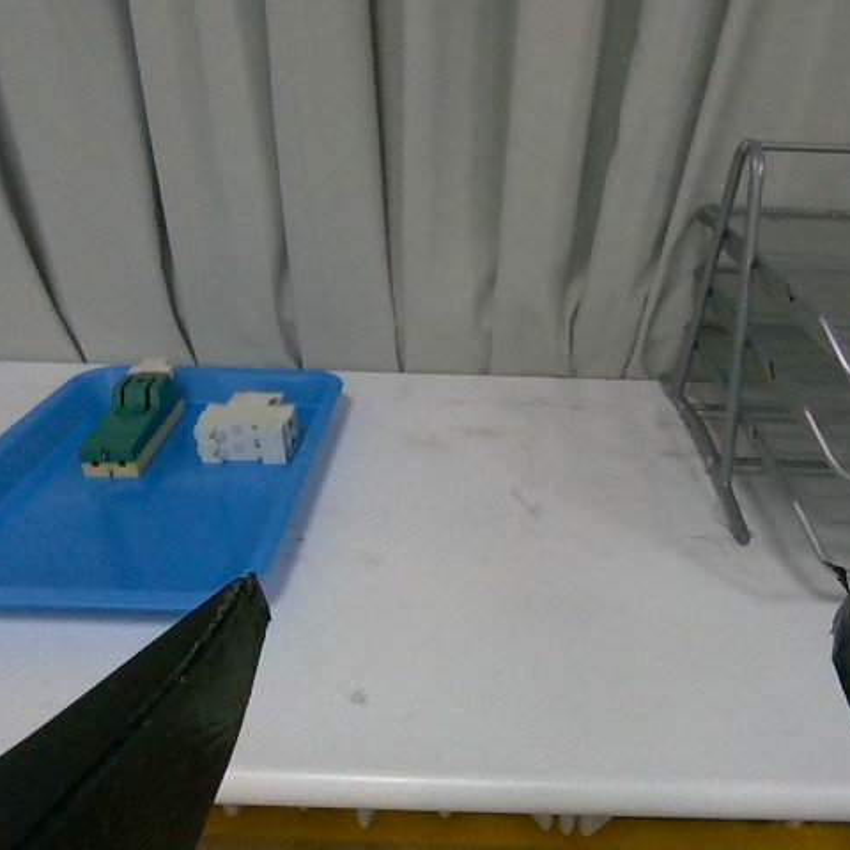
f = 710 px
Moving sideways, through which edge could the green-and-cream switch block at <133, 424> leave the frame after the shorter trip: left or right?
Left.

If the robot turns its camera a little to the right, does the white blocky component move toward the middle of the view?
No.

